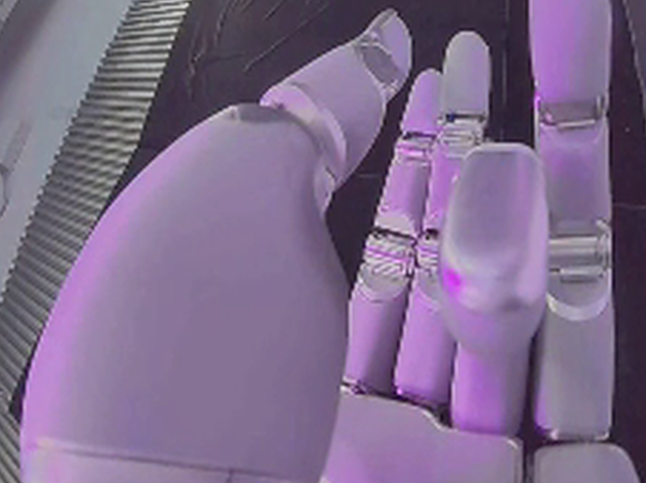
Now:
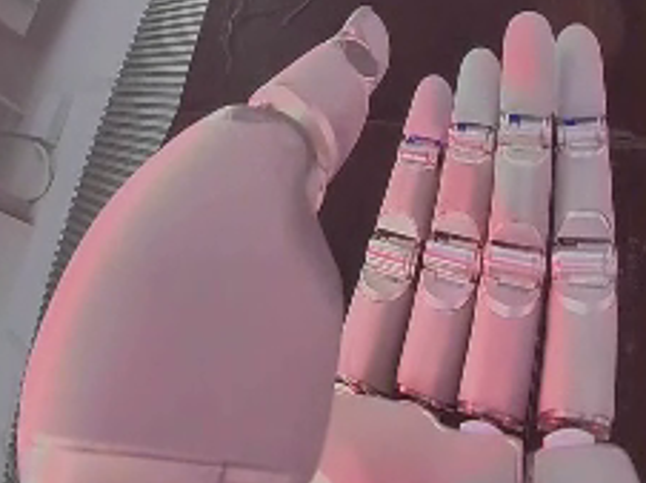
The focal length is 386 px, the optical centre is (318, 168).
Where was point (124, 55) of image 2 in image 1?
[86, 87]
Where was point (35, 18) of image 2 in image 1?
[0, 38]
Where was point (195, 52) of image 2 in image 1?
[158, 90]
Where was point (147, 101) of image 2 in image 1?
[106, 134]
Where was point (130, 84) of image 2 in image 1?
[90, 115]
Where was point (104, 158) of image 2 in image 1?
[60, 189]
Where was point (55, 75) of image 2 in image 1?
[16, 99]
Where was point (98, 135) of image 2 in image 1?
[56, 165]
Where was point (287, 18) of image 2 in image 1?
[248, 65]
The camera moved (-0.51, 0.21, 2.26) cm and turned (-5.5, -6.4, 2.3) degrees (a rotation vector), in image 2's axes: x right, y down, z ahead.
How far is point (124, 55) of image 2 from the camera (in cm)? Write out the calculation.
Same point in image 1: (86, 87)
Lens distortion: too large to triangulate
Depth by eye ~ 145.2 cm
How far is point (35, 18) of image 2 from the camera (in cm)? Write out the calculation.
Same point in image 1: (0, 38)
Lens distortion: too large to triangulate
Depth by eye ~ 163.1 cm
